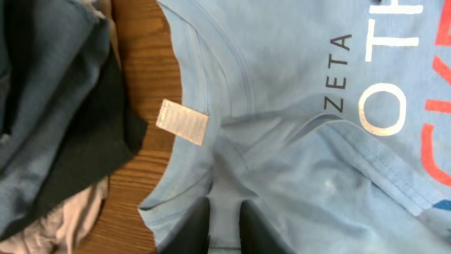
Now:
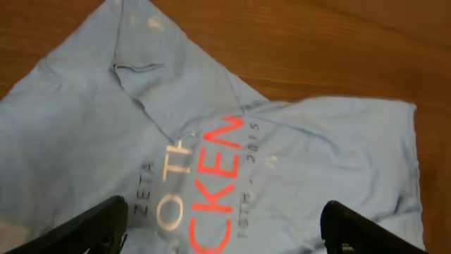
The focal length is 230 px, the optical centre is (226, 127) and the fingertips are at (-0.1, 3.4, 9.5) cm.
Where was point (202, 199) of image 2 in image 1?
[446, 93]
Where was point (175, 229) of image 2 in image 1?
[393, 136]
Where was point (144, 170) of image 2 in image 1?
[334, 46]
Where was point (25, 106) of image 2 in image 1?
out of view
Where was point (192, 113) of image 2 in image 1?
out of view
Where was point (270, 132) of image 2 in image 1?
out of view
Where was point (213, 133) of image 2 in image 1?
out of view
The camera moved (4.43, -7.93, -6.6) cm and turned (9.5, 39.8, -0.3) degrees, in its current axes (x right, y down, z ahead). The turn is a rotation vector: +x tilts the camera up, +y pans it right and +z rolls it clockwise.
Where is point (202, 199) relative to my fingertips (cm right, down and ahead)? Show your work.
Same point in image 1: (446, 93)
Lens distortion: small
With the camera's turn undone = (446, 93) rotated by (-9.5, -39.8, 0.3) degrees = (241, 137)
Shift in y = 137 − 199 = -62 px
Pixels from centre = 137 − 127 = 10 px
Depth = (focal length × move down − pixels from centre × move ahead) / shift = (230 × (-7.93) − 10 × (-6.6)) / (-62) = (-1823.9 − (-66)) / (-62) = -1757.9 / (-62) = 28.4 cm
Right of the camera = (x − centre x) × depth / focal length = (202 − 226) × 28.4 / 230 = -3.0 cm
Down from the camera = (y − centre y) × depth / focal length = (199 − 127) × 28.4 / 230 = 8.9 cm
Offset = (right, down, depth) − fingertips = (-3.0, 8.9, 28.4) − (-0.1, 3.4, 9.5) = (-2.9, 5.5, 18.9) cm
Would the fingertips close on that exact spot? no
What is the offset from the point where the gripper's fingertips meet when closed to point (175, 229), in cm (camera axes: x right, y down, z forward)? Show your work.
Same point in image 1: (393, 136)
Lens distortion: small
With the camera's turn undone = (393, 136) rotated by (-9.5, -39.8, 0.3) degrees = (211, 171)
Shift in y = 171 − 229 = -58 px
Pixels from centre = 171 − 127 = 44 px
Depth = (focal length × move down − pixels from centre × move ahead) / shift = (230 × (-7.93) − 44 × (-6.6)) / (-58) = (-1823.9 − (-290.4)) / (-58) = -1533.5 / (-58) = 26.4 cm
Right of the camera = (x − centre x) × depth / focal length = (175 − 226) × 26.4 / 230 = -5.9 cm
Down from the camera = (y − centre y) × depth / focal length = (229 − 127) × 26.4 / 230 = 11.7 cm
Offset = (right, down, depth) − fingertips = (-5.9, 11.7, 26.4) − (-0.1, 3.4, 9.5) = (-5.8, 8.3, 16.9) cm
Would the fingertips close on that exact spot? no
